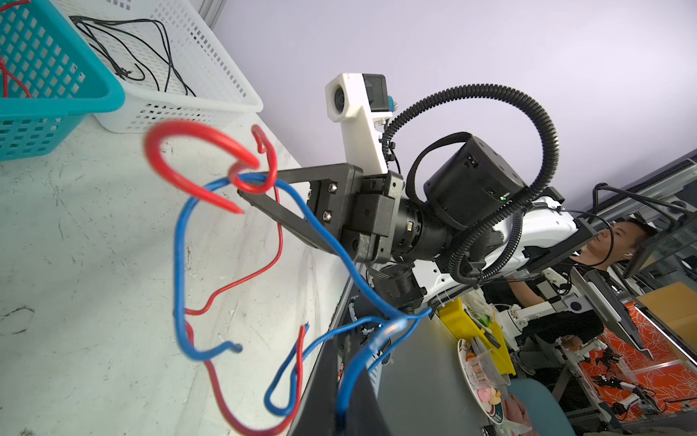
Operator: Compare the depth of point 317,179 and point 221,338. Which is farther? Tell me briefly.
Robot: Farther: point 221,338
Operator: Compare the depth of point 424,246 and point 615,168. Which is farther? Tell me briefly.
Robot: Farther: point 615,168
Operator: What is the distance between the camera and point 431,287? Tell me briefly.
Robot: Its depth is about 41.1 centimeters.
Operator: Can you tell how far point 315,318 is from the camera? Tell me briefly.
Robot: Its depth is about 42.3 centimeters.
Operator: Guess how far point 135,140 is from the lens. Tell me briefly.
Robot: Its depth is about 35.9 centimeters.
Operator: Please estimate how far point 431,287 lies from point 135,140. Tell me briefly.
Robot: Estimated: 50.4 centimeters.
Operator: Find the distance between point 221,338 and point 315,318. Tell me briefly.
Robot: Best guess: 16.2 centimeters.
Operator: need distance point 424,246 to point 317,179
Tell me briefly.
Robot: Around 12.3 centimeters, point to point.
